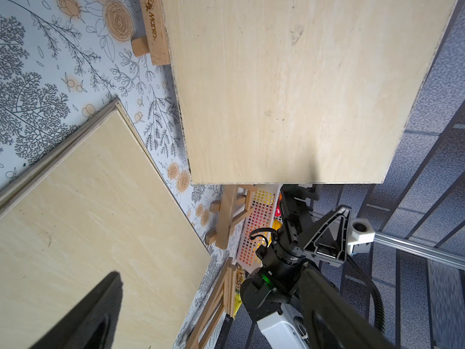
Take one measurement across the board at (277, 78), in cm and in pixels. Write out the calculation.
Real size ≈ 28.8 cm
Edge pixels: (174, 78), (424, 78)
Size in pixels = 424 - 174 = 250 px
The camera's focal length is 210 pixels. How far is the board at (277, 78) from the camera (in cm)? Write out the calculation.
Distance = focal length * real size / size in pixels = 210 * 28.8 / 250 = 24.2 cm
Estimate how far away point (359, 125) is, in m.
0.272
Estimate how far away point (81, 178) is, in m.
0.228
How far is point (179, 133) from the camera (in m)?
0.380
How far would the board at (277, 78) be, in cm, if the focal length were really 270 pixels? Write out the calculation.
Distance = focal length * real size / size in pixels = 270 * 28.8 / 250 = 31.1 cm
